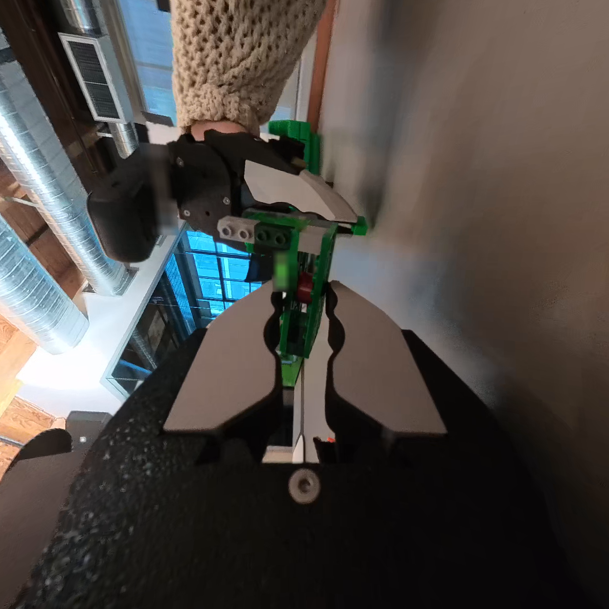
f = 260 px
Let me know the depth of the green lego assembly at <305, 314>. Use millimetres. 131 millimetres.
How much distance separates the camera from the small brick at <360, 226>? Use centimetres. Maybe 20.6 centimetres.
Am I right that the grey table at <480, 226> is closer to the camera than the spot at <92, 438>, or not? yes
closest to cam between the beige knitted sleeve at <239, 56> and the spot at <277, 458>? The nearer one is the beige knitted sleeve at <239, 56>.
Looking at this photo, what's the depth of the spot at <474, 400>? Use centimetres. I'd say 7.1 centimetres.
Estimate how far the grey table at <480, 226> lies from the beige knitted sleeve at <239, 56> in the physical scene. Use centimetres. I get 23.4 centimetres.
